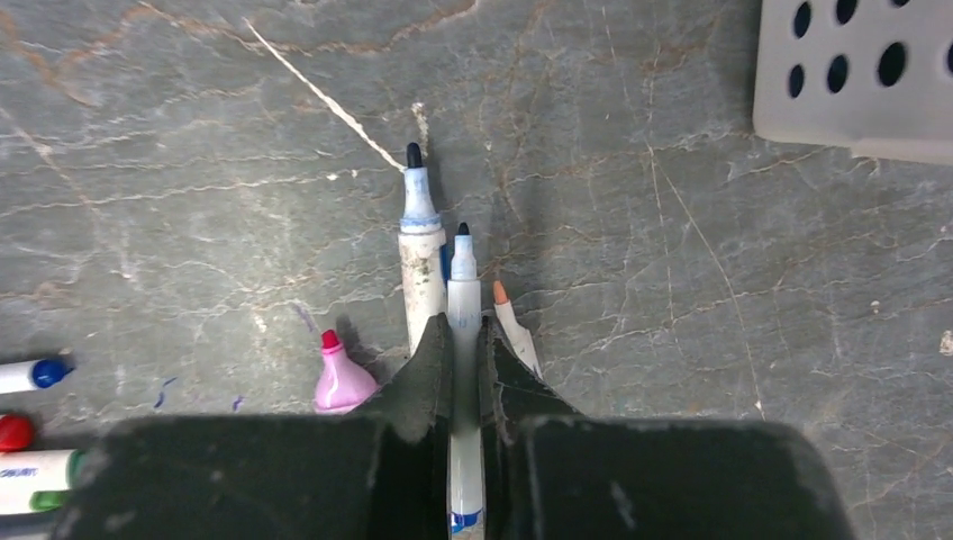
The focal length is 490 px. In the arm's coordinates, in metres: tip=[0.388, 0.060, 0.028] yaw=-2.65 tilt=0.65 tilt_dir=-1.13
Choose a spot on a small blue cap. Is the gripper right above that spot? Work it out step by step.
Small blue cap: pixel (51, 368)
Going straight down, the gripper lands at: (467, 307)
Error right in the picture ≈ -0.142 m
Error up in the picture ≈ -0.019 m
Picture right, in the arm's axes = (cos(yaw), sin(yaw)) = (cos(-2.65), sin(-2.65)) = (-0.882, -0.472)
Picture up, in the arm's axes = (-sin(yaw), cos(yaw)) = (0.472, -0.882)
Move = error right · picture right + error up · picture up = -0.142 · (-0.882, -0.472) + (-0.019) · (0.472, -0.882) = (0.116, 0.084) m
New position = tip + move = (0.388, 0.060) + (0.116, 0.084) = (0.504, 0.144) m
Length of the move = √(0.116² + 0.084²) = 0.143 m
Lined up (within 0.02 m)? 0.143 ≥ 0.02, so no
